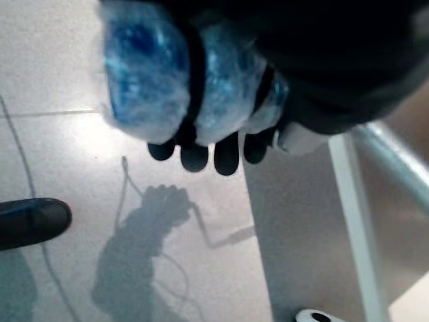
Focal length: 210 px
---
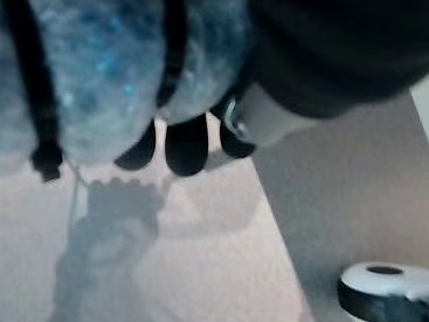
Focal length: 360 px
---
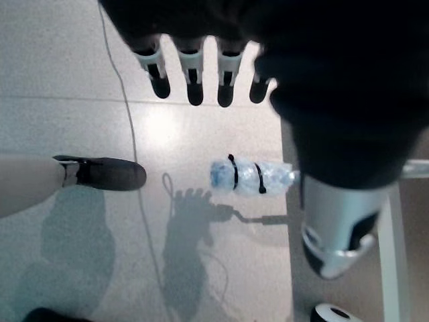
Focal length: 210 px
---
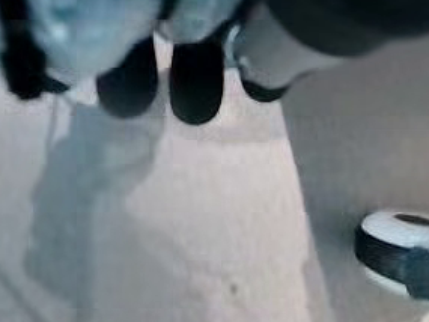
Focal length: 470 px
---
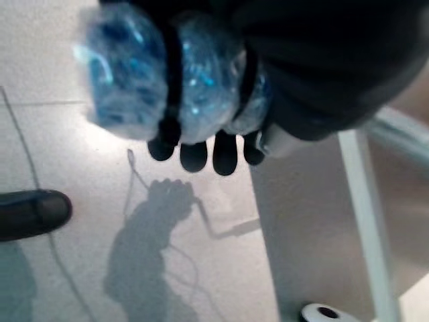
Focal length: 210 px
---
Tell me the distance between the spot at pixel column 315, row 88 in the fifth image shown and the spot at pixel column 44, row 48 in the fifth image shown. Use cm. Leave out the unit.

47.1

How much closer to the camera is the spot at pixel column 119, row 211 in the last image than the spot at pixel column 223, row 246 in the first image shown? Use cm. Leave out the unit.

8.8

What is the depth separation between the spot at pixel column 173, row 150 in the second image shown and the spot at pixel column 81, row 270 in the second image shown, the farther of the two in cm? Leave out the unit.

23.9

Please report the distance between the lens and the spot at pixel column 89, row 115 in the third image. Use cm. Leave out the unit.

46.6

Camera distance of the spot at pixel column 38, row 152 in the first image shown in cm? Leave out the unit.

36.4

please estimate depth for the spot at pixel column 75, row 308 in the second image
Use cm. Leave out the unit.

37.2

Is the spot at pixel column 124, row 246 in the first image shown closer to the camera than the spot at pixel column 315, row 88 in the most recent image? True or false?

false

